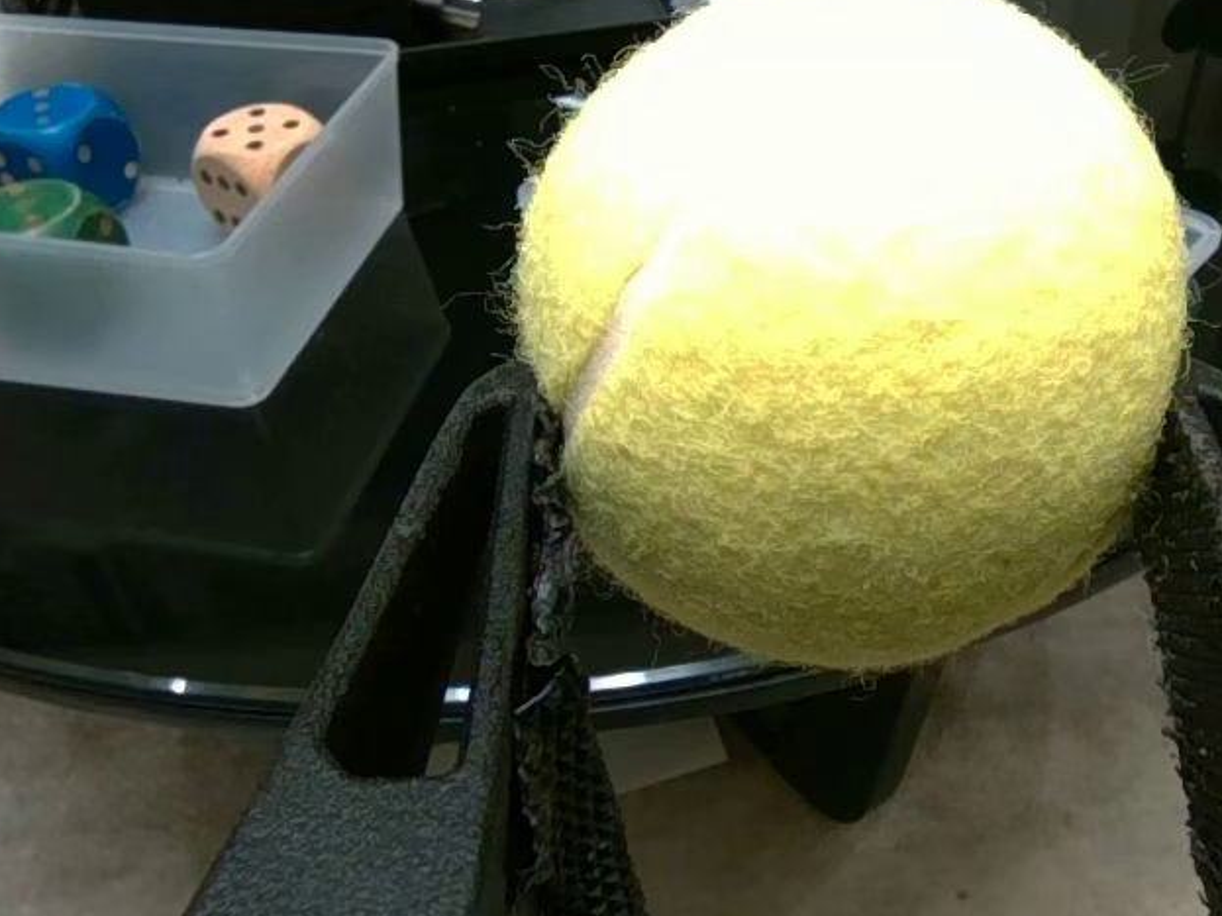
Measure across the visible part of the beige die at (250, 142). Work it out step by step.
Actual size ~ 5.4 cm
Endpoints: (201, 200), (283, 104)
Size in pixels = sqrt((283 - 201)**2 + (200 - 104)**2) = 126 px
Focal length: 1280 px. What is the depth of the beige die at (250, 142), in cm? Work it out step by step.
Depth = focal length * actual size / size in pixels = 1280 * 5.4 / 126 = 54.9 cm
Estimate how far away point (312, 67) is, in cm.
56.5
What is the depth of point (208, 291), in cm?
44.6
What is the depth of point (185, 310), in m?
0.46
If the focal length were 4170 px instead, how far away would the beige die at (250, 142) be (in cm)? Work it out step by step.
Depth = focal length * actual size / size in pixels = 4170 * 5.4 / 126 = 178.7 cm
